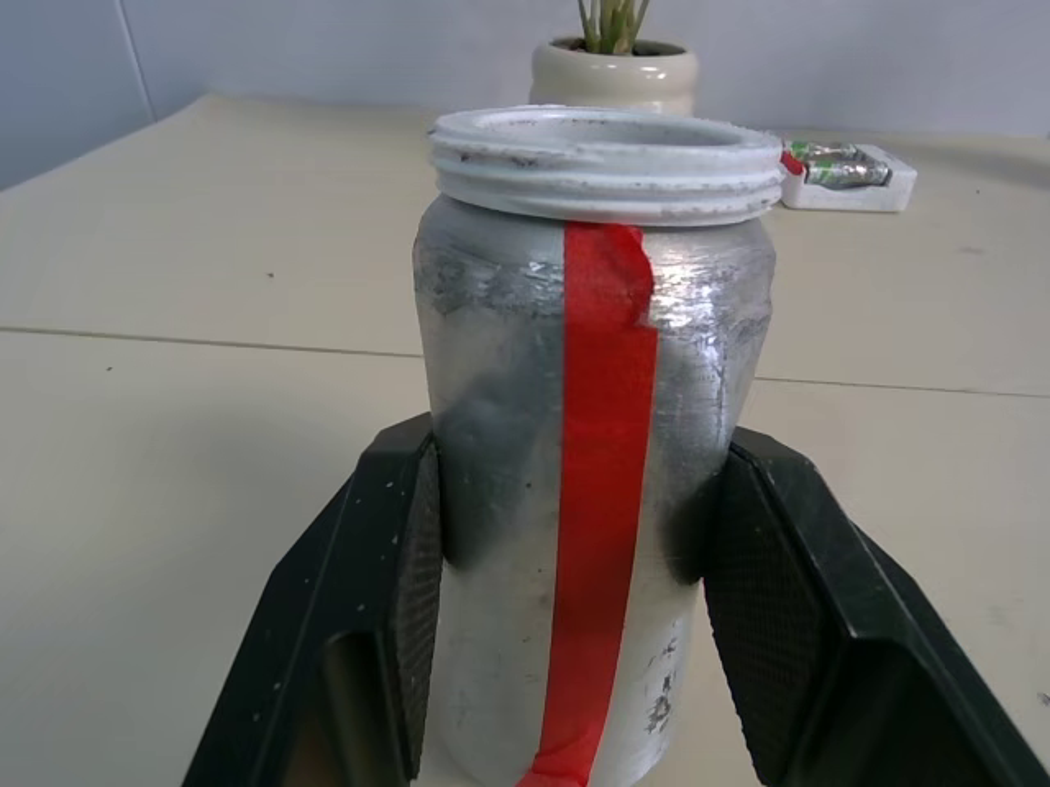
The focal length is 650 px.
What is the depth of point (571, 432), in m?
0.071
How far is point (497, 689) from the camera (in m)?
0.094
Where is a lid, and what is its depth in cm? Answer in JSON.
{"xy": [552, 163], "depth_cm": 6.5}
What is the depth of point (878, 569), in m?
0.063
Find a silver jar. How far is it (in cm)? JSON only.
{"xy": [489, 266], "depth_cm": 6.9}
